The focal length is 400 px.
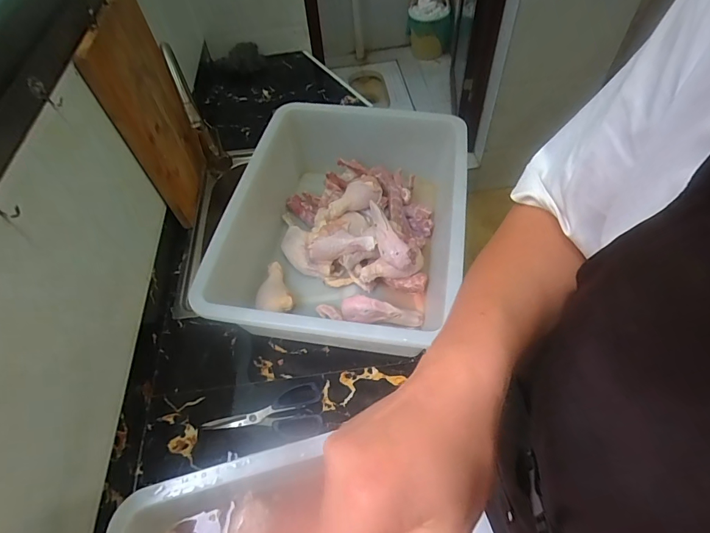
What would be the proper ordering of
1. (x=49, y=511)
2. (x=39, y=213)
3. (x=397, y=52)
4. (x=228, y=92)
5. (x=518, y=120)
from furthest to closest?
(x=397, y=52) > (x=518, y=120) > (x=228, y=92) > (x=39, y=213) > (x=49, y=511)

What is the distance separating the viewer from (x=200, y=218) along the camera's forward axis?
2.904 ft

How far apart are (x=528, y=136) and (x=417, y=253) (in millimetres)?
973

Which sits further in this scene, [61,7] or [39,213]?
[61,7]

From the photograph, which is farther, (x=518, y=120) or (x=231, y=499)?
(x=518, y=120)

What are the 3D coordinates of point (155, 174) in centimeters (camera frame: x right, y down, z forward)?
(-36.2, -16.7, 73.2)

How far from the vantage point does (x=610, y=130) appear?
253 millimetres

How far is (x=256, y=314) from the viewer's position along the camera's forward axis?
54.8 cm

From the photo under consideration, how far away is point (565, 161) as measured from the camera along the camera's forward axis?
30.9cm

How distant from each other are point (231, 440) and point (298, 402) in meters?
0.109

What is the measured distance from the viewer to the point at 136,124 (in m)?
0.675

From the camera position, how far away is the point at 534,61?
1.164 metres

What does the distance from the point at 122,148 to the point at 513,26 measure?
0.969 meters

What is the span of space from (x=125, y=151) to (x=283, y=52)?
71.2 cm

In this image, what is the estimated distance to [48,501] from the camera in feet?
1.344

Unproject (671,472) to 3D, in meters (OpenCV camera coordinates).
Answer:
(0.163, 0.106, 0.207)

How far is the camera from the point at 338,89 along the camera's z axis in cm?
106.5

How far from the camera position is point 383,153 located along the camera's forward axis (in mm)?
877

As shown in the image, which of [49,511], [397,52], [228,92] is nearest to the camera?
[49,511]

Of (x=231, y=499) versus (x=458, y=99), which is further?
(x=458, y=99)

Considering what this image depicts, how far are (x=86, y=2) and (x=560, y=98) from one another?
51.25 inches

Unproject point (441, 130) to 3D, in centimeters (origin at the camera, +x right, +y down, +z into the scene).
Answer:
(16.8, -26.4, 78.1)
